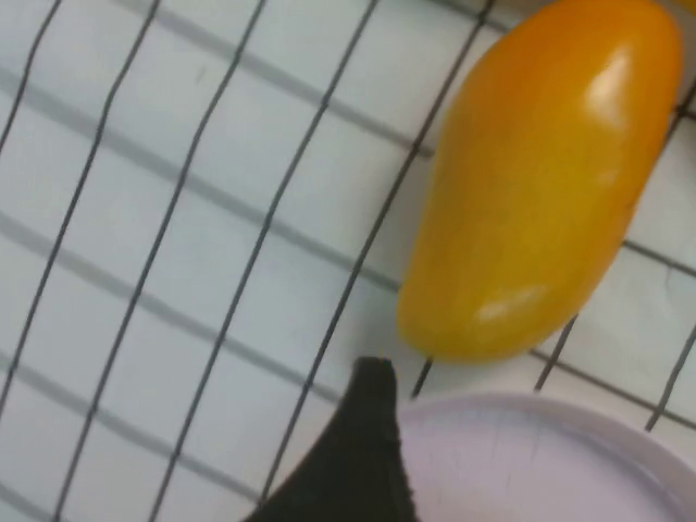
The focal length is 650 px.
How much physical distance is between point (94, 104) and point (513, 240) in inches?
7.12

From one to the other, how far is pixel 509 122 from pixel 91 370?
0.199 m

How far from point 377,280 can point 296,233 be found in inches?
1.48

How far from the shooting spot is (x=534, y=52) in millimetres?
195

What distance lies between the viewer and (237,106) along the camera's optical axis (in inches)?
10.27

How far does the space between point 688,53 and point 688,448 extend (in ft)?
0.452

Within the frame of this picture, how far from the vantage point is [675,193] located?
9.03 inches

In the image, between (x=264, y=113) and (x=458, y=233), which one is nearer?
(x=458, y=233)

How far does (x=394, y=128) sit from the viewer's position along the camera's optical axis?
0.812 ft

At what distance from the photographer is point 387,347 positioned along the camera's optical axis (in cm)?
25.4

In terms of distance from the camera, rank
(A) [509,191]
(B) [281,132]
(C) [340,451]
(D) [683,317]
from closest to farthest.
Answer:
(C) [340,451] < (A) [509,191] < (D) [683,317] < (B) [281,132]

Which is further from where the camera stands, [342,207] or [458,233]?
[342,207]

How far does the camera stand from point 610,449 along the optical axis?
0.239 metres

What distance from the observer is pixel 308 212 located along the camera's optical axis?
10.17 inches

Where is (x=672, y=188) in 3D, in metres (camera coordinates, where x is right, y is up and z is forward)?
(0.114, 0.028, 0.229)

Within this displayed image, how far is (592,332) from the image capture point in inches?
9.35

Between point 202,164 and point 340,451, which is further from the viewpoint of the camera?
point 202,164

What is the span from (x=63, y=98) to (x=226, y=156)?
0.074 m

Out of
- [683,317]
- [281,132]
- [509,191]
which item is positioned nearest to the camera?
[509,191]

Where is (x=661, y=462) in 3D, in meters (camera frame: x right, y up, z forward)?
(0.113, -0.069, 0.235)

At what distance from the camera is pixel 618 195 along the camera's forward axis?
191 mm

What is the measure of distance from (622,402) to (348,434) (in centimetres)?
18.4

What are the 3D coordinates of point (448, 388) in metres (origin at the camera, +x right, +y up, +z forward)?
(0.039, -0.044, 0.245)
